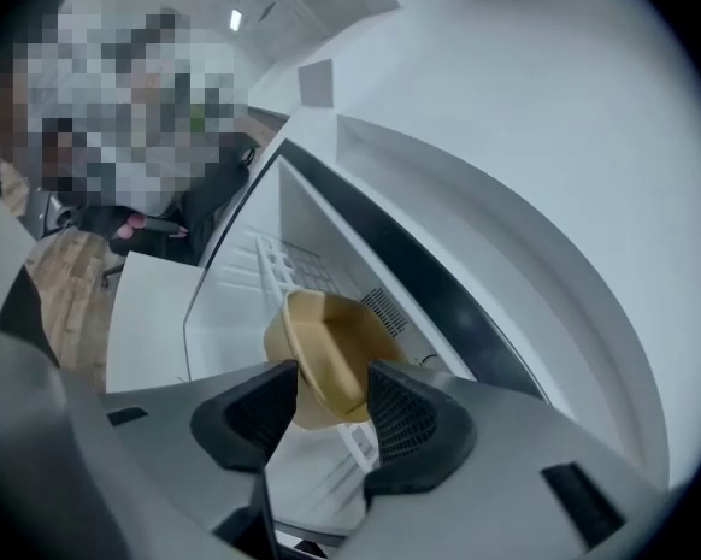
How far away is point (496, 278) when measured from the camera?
0.40 m

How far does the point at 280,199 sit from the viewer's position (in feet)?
0.79

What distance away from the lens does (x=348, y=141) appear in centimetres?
69.9

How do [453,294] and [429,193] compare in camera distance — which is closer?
[453,294]

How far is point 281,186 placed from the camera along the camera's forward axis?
22.5 centimetres

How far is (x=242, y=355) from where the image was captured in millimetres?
390

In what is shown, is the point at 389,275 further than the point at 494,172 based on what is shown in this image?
No

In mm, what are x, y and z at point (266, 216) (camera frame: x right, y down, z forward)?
(-127, -97, 251)

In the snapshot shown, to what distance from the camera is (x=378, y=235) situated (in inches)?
4.27

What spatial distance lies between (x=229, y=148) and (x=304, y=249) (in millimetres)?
1018

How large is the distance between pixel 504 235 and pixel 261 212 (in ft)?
1.82

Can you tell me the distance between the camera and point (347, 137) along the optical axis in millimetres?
685

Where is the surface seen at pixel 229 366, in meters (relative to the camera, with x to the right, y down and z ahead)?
(-0.274, 0.204, 0.349)

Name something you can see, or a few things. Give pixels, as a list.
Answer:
- white wire shelf [267, 260]

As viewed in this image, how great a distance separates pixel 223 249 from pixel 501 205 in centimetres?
57.7

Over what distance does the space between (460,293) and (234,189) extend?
1.04m

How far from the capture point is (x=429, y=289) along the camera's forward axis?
8.9 centimetres

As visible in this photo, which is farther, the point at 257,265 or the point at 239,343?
the point at 239,343
